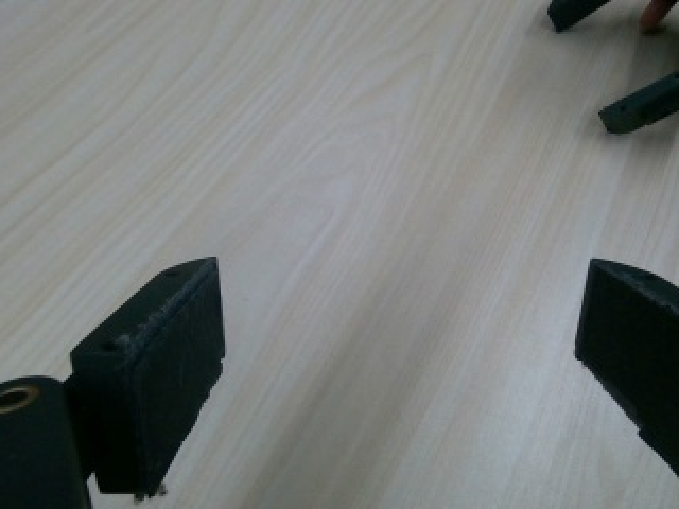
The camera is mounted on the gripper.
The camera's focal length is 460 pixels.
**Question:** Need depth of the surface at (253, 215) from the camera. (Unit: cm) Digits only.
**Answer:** 23.1

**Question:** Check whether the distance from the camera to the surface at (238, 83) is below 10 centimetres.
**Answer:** nope

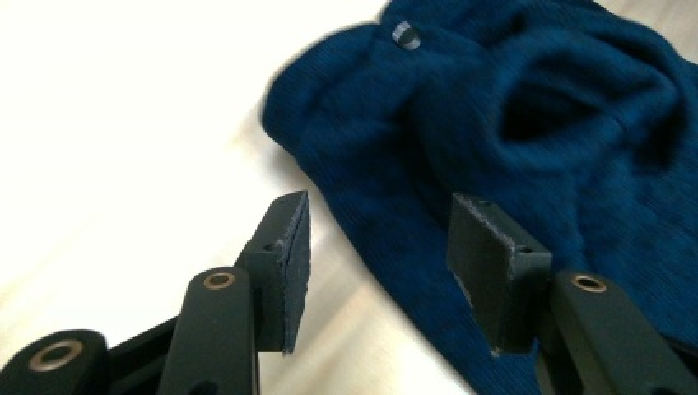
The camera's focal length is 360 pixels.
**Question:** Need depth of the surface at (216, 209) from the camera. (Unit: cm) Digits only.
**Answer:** 15.8

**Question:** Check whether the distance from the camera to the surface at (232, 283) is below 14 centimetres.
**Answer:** yep

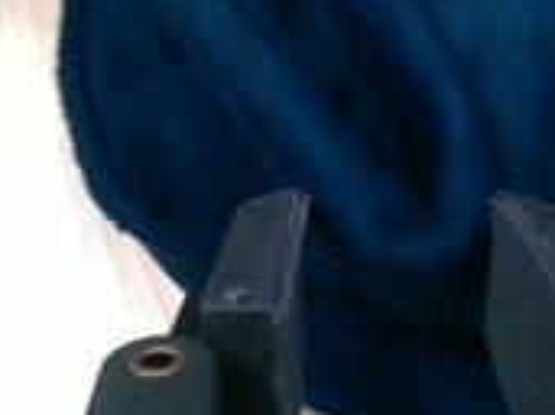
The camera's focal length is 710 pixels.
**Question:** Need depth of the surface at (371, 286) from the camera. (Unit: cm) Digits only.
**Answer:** 13.0

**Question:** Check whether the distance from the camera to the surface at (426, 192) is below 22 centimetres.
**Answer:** yep

